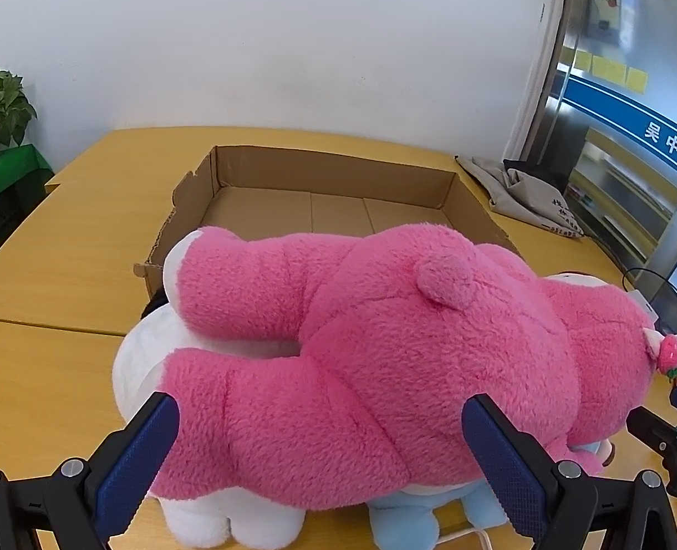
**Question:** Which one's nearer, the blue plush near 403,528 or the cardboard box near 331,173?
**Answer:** the blue plush

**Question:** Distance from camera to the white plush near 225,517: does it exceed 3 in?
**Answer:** yep

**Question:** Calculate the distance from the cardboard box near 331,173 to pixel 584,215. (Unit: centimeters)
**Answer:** around 84.9 cm

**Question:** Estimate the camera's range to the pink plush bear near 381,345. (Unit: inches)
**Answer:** around 5.6 in

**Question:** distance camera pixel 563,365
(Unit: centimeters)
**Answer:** around 15.0 cm

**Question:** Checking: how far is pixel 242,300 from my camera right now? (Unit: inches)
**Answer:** around 7.3 in

